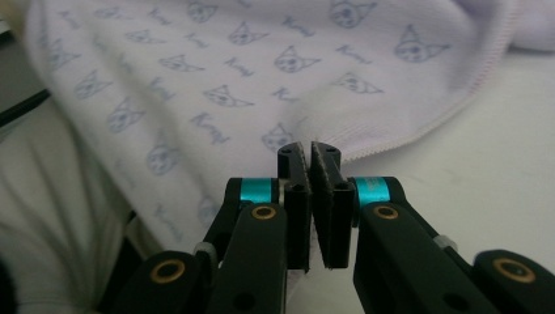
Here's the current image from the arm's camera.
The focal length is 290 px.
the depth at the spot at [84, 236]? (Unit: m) ~0.342 meters
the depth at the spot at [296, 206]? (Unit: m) ~0.079 meters
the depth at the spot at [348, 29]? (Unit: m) ~0.192 meters
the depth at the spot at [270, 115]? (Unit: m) ~0.165 meters
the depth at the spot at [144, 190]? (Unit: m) ~0.167 meters
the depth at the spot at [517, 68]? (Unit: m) ~0.170 meters
